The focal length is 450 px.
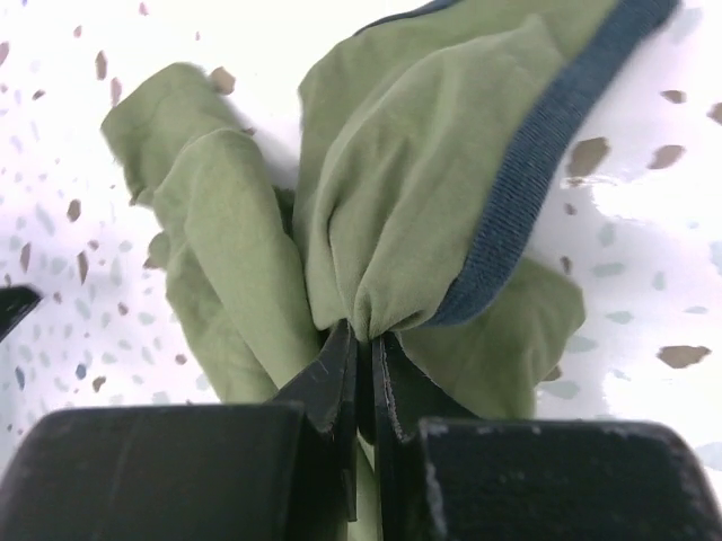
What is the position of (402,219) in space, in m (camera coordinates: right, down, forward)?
(0.010, -0.018, 0.140)

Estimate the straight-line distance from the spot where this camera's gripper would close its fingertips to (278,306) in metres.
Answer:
0.05

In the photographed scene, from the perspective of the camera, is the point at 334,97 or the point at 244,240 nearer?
the point at 244,240

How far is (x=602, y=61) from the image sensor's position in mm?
189

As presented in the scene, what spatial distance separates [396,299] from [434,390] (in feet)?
0.16

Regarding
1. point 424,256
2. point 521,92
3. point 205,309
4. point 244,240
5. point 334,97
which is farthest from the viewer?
point 205,309

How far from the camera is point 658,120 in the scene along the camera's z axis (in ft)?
0.63

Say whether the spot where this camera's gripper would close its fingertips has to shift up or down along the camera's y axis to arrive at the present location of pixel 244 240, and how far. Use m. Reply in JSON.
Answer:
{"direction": "up", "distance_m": 0.034}

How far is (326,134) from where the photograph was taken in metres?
0.23

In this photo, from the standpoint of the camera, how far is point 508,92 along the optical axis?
171mm

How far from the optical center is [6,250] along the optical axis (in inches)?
15.36

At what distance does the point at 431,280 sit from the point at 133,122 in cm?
25.7

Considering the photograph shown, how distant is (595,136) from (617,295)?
0.246ft

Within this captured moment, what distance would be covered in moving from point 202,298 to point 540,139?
0.21 meters

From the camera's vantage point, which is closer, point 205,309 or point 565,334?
point 565,334

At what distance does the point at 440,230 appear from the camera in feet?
0.47

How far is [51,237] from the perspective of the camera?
36.4cm

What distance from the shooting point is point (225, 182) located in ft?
0.68

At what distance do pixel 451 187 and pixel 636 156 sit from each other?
0.11m

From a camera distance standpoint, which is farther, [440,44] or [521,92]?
[440,44]

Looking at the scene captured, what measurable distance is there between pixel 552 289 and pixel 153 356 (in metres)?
0.28

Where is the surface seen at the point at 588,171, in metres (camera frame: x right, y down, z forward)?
(0.102, -0.049, 0.206)

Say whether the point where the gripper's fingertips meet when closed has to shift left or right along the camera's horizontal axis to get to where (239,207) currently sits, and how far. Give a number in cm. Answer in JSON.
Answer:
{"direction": "left", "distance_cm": 5.8}

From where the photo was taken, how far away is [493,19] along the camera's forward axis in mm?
207

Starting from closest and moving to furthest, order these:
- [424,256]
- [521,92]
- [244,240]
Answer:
[424,256]
[521,92]
[244,240]

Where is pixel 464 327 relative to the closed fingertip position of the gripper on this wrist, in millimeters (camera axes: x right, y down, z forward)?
(45, 5, 58)

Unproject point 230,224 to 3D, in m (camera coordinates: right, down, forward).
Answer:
(-0.063, -0.024, 0.201)
